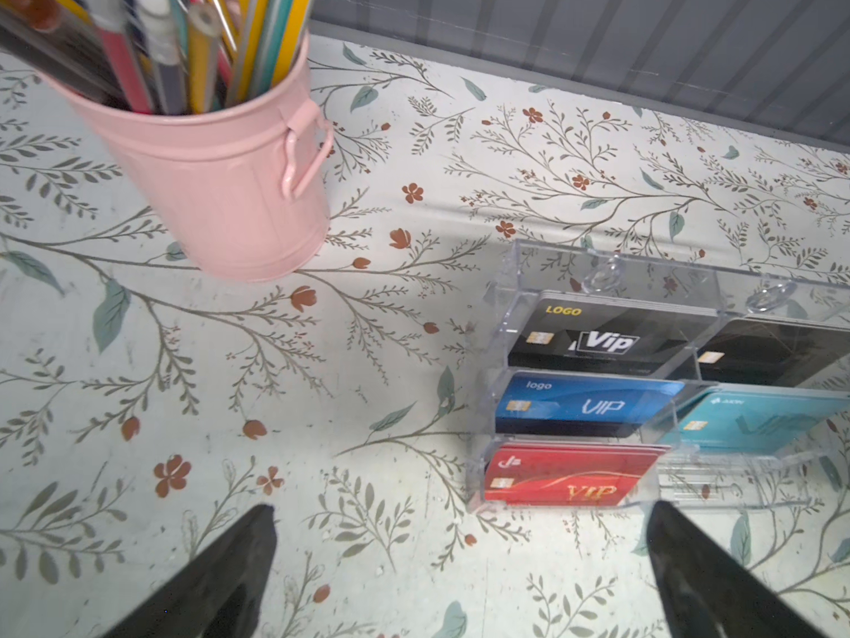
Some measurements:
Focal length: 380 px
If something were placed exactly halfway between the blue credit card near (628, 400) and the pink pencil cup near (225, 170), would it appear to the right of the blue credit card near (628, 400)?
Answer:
no
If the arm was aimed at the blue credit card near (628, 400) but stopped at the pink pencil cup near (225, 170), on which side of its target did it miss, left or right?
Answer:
left
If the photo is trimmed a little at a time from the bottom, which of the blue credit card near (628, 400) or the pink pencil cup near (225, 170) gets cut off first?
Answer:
the blue credit card
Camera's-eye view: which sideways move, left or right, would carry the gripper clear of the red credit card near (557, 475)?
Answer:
left
